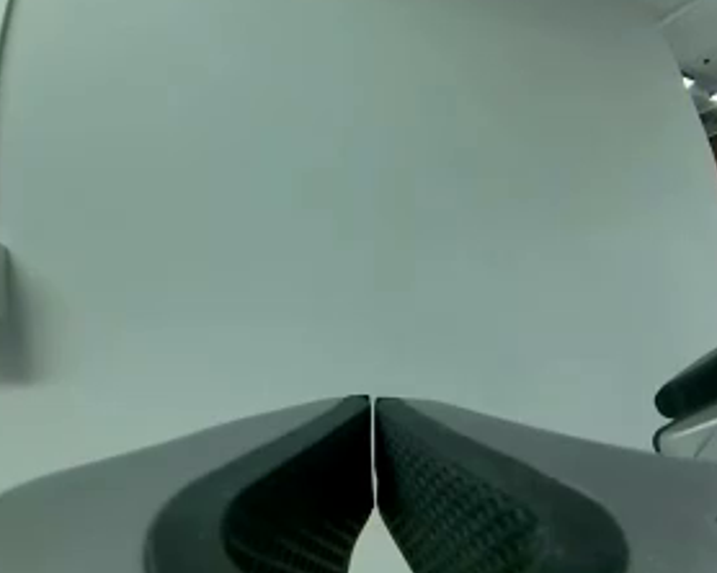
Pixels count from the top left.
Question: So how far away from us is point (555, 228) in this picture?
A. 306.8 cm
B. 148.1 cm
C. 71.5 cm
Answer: C

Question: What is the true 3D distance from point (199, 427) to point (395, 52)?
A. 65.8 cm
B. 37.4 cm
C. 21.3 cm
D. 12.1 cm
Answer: A

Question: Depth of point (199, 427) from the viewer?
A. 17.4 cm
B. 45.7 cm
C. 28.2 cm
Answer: B

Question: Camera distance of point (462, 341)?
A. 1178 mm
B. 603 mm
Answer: B

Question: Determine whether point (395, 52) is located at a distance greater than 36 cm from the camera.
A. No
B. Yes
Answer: B

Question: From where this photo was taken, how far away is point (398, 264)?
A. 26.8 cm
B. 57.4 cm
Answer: B

